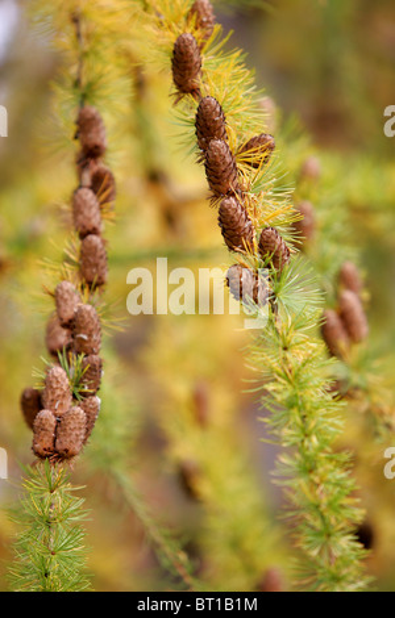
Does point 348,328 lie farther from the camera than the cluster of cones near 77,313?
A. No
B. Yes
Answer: B
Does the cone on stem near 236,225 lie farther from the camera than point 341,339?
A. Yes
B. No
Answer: B
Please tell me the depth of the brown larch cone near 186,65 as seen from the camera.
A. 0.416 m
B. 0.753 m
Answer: A
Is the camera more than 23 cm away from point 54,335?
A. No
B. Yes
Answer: B
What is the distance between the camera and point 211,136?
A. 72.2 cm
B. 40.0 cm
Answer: B
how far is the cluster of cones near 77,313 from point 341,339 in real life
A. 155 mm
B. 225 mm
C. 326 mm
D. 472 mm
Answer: A
